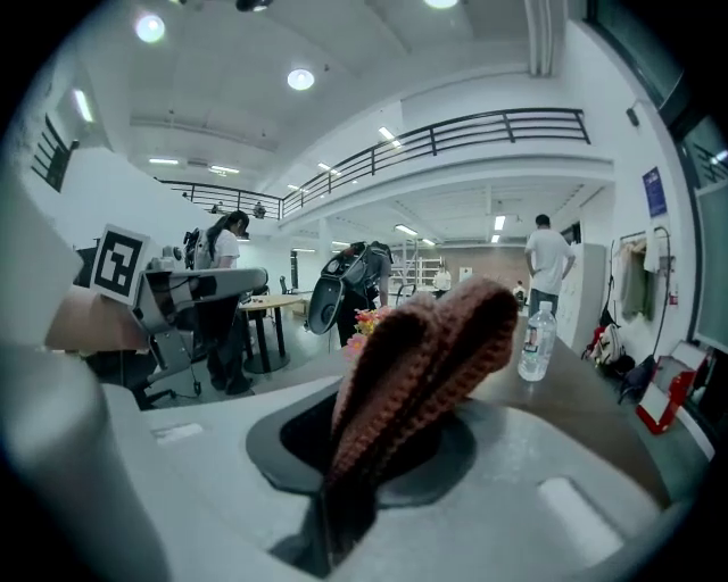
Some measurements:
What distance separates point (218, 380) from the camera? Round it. The depth is 121 centimeters.
